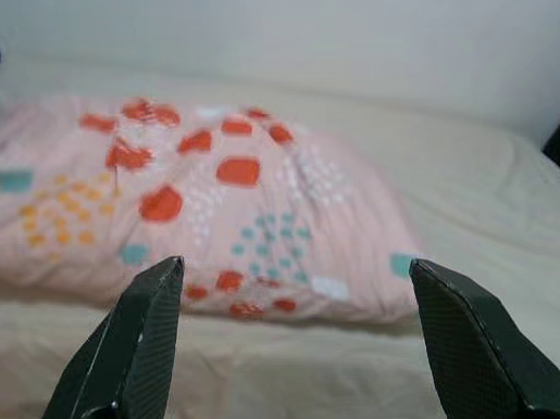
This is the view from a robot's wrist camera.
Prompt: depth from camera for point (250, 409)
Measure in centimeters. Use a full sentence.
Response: Looking through the camera, point (250, 409) is about 58.5 centimeters away.

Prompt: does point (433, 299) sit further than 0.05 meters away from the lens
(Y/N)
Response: Y

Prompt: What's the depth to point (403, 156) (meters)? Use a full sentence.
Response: Point (403, 156) is at a depth of 1.065 meters.

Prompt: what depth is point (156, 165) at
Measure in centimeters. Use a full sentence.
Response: Looking through the camera, point (156, 165) is about 56.0 centimeters away.

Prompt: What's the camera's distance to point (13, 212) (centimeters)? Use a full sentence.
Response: The distance from the camera to point (13, 212) is 47.9 centimeters.

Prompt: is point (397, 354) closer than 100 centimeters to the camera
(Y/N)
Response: Y

